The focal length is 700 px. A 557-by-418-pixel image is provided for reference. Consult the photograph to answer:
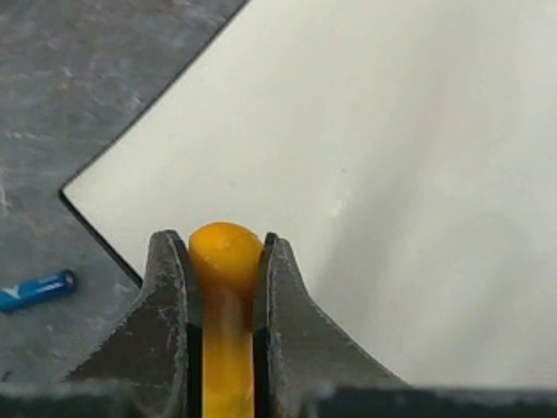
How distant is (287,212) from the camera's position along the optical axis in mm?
281

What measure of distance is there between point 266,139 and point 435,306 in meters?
0.102

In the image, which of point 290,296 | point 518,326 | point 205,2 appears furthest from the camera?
point 205,2

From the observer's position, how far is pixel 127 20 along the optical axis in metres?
0.381

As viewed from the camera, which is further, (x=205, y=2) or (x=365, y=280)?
(x=205, y=2)

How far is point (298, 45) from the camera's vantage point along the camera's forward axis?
311mm

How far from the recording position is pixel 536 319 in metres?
0.229

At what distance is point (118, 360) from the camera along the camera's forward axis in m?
0.089

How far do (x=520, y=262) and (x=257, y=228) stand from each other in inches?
3.96

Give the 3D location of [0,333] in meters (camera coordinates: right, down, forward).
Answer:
(-0.131, 0.059, 0.323)

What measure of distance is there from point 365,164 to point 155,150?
0.097m

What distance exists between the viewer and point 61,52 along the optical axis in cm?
39.2

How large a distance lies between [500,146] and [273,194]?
3.55 inches

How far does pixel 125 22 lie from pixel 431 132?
0.197m

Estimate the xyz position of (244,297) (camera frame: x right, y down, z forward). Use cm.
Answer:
(-0.7, 1.7, 13.8)

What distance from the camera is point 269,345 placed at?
0.096 m

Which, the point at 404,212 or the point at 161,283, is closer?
the point at 161,283

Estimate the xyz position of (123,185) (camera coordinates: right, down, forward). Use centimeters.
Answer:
(-6.9, -1.0, 30.8)

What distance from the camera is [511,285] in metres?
0.237

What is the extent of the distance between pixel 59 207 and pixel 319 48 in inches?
5.89

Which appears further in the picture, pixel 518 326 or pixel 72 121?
pixel 72 121

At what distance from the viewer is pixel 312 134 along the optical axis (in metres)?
0.291

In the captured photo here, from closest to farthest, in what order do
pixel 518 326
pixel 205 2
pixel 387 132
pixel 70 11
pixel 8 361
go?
1. pixel 518 326
2. pixel 387 132
3. pixel 8 361
4. pixel 205 2
5. pixel 70 11
